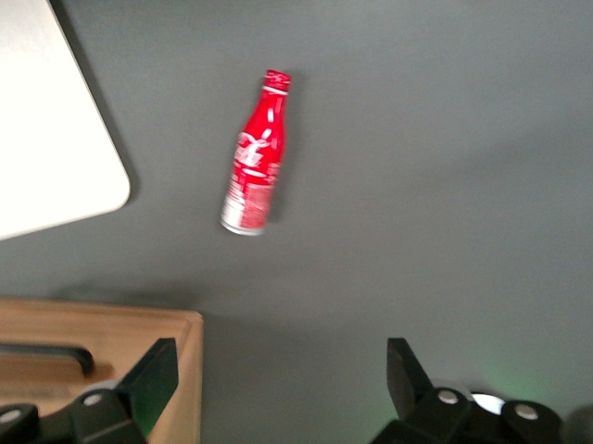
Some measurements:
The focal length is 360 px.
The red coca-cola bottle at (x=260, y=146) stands 5 cm high.
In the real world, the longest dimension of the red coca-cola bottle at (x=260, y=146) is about 19 cm.
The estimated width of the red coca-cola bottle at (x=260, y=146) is 5 cm.
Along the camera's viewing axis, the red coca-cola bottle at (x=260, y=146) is 39 cm out.
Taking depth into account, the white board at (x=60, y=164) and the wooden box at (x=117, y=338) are 22 cm apart.
